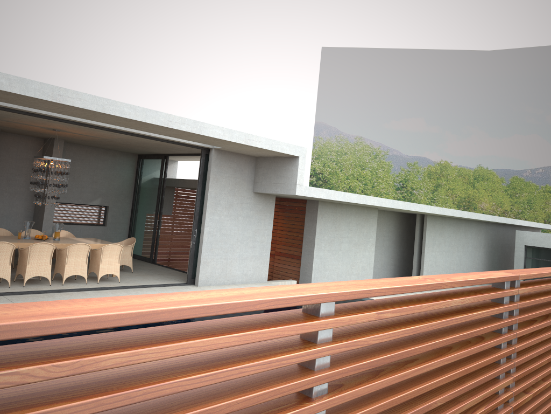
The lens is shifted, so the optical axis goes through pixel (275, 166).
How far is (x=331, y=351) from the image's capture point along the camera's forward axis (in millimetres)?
1546

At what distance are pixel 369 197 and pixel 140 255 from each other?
7.09 meters

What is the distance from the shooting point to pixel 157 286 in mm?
10559

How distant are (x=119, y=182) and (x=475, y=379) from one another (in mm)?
13736

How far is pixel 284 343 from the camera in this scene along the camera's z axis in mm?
1522

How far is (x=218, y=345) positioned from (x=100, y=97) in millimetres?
7323

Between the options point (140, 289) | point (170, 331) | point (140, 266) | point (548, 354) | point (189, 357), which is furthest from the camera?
point (140, 266)

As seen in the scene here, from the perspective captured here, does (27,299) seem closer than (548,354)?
No

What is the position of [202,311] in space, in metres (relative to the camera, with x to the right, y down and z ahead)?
(-0.18, 0.35, 1.17)

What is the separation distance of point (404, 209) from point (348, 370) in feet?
47.0

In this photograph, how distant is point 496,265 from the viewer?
2482cm

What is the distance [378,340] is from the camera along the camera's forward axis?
175 cm

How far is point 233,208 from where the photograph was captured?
11.9 m

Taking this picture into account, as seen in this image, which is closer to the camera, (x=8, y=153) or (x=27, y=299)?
(x=27, y=299)

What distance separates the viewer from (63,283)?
9595mm

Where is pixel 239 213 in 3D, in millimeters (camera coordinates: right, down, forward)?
(-917, 1177, 12002)

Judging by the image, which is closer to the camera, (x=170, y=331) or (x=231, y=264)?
(x=170, y=331)

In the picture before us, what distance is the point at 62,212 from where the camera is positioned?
13741mm

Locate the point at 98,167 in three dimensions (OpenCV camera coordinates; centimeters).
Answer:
(-534, 1, 1435)

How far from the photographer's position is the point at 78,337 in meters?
1.09

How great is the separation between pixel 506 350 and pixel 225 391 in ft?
6.96

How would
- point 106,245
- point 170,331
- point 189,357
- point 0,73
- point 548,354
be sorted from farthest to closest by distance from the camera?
point 106,245 > point 0,73 > point 548,354 > point 189,357 > point 170,331

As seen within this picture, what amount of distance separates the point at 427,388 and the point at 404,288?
20.0 inches
